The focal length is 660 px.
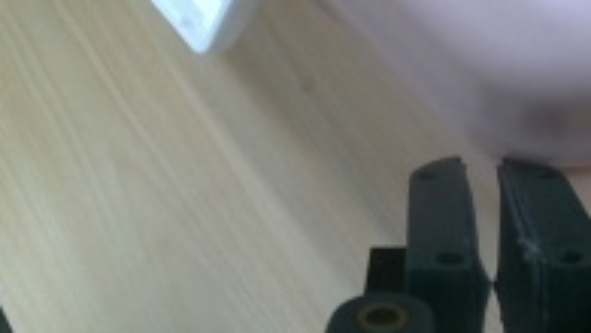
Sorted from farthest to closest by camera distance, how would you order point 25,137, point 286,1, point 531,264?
point 25,137 > point 286,1 > point 531,264

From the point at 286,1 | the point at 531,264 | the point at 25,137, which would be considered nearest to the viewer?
the point at 531,264

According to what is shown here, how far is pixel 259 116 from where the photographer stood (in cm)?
26.4

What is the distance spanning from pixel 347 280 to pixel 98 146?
11.9 cm

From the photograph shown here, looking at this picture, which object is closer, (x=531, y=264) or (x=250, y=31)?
(x=531, y=264)

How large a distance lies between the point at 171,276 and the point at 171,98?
0.07 m

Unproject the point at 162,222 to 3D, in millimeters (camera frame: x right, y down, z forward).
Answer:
(-50, 22, 270)

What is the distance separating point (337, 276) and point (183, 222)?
0.07 metres

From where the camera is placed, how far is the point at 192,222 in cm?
26.6

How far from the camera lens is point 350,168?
24.7 cm

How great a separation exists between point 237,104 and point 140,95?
43mm

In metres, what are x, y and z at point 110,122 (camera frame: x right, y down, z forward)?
(-0.073, -0.018, 0.288)

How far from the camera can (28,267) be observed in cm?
28.8

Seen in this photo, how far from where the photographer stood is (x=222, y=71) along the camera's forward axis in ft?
0.90

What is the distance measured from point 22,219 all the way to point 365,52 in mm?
156

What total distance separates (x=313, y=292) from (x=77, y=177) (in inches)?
4.40

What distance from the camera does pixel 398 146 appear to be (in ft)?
0.79

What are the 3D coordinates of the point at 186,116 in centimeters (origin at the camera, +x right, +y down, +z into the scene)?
(-4.2, -2.0, 27.6)

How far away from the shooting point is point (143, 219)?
10.78 inches

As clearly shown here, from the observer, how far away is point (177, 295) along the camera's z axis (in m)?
0.26

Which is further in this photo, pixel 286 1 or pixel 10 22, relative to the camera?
pixel 10 22

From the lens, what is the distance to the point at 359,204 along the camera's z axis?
9.56 inches
